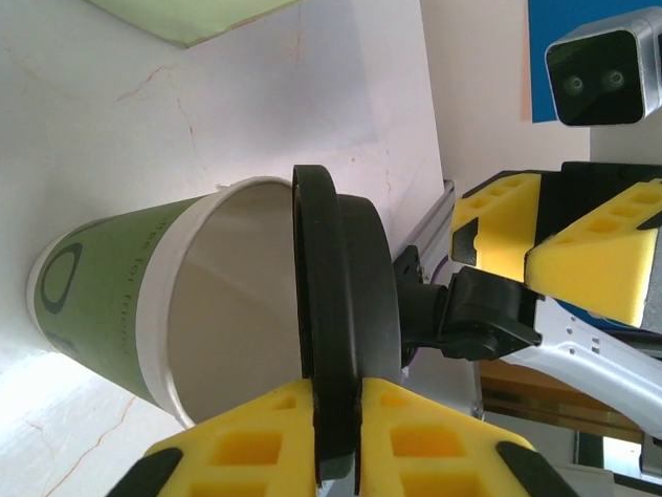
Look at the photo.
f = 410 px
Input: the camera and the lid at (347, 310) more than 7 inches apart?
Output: no
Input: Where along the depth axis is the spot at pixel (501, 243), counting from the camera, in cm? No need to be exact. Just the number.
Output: 20
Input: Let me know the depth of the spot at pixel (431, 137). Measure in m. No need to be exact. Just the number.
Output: 0.59
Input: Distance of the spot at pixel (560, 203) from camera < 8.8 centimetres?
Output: no
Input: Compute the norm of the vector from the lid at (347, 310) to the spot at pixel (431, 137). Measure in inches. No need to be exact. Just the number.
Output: 22
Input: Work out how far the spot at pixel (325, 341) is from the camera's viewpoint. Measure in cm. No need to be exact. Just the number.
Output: 8
